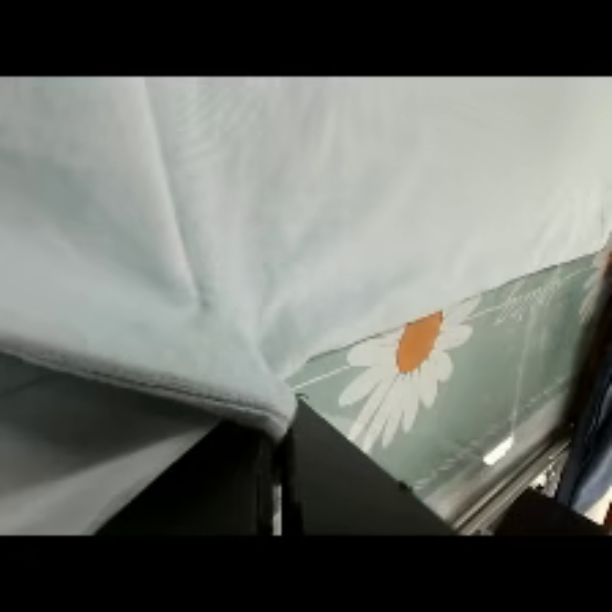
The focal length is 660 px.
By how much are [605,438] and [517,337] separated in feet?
0.937

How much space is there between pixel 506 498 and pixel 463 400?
19.7 cm

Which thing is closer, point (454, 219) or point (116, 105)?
point (116, 105)

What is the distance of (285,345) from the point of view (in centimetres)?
22.3

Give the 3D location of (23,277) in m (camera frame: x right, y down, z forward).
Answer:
(-0.057, -0.009, 0.143)

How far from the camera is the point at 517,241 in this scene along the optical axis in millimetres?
359

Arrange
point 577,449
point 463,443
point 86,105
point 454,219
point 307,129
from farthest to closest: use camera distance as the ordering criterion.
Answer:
1. point 577,449
2. point 463,443
3. point 454,219
4. point 307,129
5. point 86,105

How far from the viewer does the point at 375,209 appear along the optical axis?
0.796ft

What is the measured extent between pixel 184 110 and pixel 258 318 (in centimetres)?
7.1

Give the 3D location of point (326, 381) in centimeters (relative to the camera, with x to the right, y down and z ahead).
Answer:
(1.7, 2.6, 26.8)

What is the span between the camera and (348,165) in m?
0.221

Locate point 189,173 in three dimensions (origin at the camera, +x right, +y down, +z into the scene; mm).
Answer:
(-25, -37, 170)

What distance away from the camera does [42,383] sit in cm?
15.7

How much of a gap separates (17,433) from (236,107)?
0.099 meters

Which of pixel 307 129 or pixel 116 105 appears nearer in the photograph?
pixel 116 105

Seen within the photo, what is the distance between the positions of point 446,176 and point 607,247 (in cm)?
30.7

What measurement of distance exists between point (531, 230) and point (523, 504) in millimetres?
287

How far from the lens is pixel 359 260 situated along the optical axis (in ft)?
0.801

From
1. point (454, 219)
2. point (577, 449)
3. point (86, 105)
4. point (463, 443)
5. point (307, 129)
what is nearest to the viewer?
point (86, 105)

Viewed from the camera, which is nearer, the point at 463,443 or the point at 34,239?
the point at 34,239

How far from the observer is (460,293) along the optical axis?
325 millimetres

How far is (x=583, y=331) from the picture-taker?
0.572 meters

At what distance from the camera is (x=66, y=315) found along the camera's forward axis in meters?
0.147
